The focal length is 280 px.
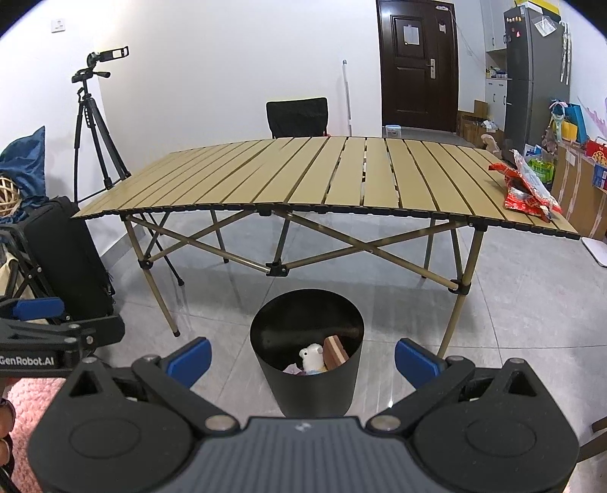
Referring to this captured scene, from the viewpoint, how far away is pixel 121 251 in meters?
1.35

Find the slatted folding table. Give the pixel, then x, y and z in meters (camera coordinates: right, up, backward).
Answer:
[323,178], at (0.034, 0.180, -0.511)

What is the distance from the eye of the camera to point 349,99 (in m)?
1.70

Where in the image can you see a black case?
(68, 262)

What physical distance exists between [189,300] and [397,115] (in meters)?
3.94

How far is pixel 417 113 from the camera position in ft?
11.25

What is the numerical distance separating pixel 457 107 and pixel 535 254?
3.37 meters

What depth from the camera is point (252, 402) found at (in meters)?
0.68

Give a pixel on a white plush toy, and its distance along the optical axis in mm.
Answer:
(311, 357), 678 mm

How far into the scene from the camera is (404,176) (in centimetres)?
50.6

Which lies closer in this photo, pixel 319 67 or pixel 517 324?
pixel 517 324

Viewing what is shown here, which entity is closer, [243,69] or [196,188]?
[196,188]

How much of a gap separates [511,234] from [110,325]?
5.380 ft

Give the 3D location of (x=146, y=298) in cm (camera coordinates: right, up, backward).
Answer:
(-66.5, -10.3, -104.7)

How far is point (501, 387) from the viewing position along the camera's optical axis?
0.06 metres

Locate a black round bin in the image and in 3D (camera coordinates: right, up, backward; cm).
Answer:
(307, 383), at (0.5, -18.7, -45.9)

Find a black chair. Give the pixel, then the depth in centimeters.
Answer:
(298, 116), 143.9 centimeters

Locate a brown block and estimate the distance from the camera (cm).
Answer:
[334, 352], 61.7 cm

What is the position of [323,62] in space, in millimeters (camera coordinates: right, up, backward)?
(129, 1481, -1561)

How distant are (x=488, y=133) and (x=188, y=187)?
12.009 feet

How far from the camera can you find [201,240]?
1372 mm

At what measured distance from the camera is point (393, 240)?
0.50 m

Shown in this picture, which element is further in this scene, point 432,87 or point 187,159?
point 432,87
